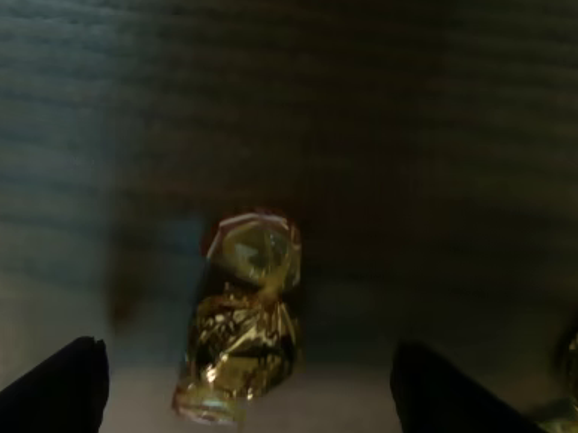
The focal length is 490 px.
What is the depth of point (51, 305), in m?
0.10
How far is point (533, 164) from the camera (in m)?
0.09
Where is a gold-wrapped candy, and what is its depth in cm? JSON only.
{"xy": [244, 353], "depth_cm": 9.2}
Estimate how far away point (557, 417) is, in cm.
11.3
